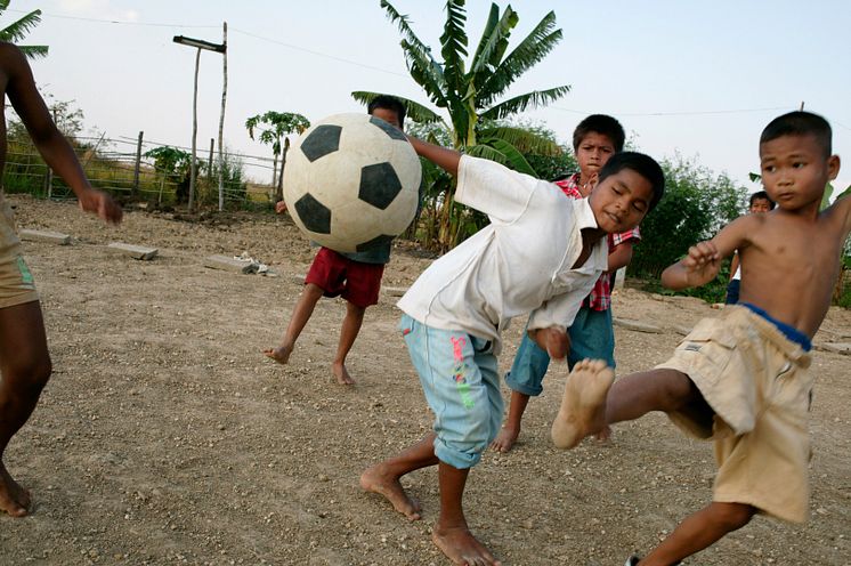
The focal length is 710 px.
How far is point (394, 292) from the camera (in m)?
8.258
